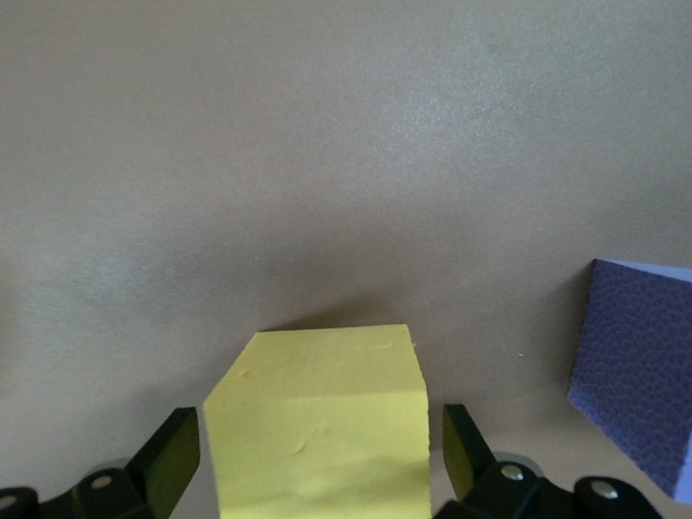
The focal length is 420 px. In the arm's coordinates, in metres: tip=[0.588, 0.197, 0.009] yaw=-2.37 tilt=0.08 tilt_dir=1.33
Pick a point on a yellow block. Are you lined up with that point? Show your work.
Yellow block: at (319, 434)
Spot straight below the gripper: (321, 413)
Gap right in the image: about 0.006 m
Gap up in the image: about 0.022 m (measured in the arm's xy plane; from this camera angle, the point appears below the landing spot)
Image right, in the arm's axes = (cos(yaw), sin(yaw)) = (cos(-2.37), sin(-2.37)) = (-0.717, -0.697)
Image up, in the arm's axes = (-sin(yaw), cos(yaw)) = (0.697, -0.717)
Move = gap right * image right + gap up * image up = 0.006 * (-0.717, -0.697) + 0.022 * (0.697, -0.717) = (0.011, -0.020) m
Goal = tip + move = (0.588, 0.197) + (0.011, -0.020) = (0.599, 0.177) m
Length of the move = sqrt(0.011^2 + (-0.020)^2) = 0.023 m
Lined up (within 0.02 m)? 0.023 >= 0.02, so no
